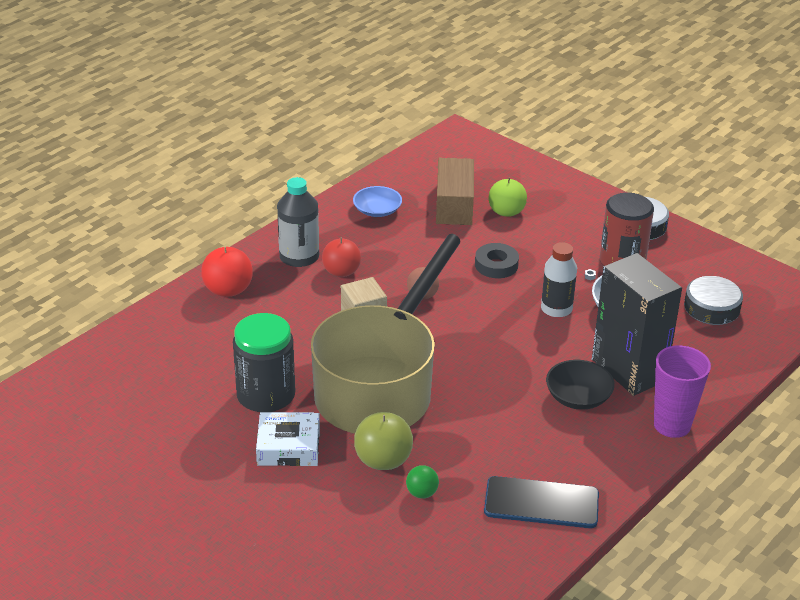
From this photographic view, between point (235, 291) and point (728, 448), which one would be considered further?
point (728, 448)

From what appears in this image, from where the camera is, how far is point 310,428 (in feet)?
6.348

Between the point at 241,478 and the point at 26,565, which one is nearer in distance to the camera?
the point at 26,565

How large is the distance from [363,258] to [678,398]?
60.1 centimetres

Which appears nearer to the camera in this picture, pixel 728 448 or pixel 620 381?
pixel 620 381

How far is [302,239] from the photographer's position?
7.343ft

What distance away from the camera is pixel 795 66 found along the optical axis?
160.37 inches

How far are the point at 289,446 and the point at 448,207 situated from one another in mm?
603

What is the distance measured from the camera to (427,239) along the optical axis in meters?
2.334

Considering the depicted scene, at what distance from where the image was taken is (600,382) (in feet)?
6.703

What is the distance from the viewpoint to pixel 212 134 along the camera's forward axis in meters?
3.739

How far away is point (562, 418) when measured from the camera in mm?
2002

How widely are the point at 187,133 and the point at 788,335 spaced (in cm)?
201.2

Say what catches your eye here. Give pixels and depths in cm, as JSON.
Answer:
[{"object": "bottle", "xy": [559, 281], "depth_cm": 213.8}, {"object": "pot", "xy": [377, 356], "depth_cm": 209.3}]

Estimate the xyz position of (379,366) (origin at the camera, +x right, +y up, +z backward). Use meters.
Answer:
(-0.030, -0.096, -2.077)

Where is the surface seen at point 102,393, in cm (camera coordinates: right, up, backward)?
(-42.0, -13.2, -202.8)

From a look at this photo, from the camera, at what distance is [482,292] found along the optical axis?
2.225 meters

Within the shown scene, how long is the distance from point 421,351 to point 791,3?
2.797m
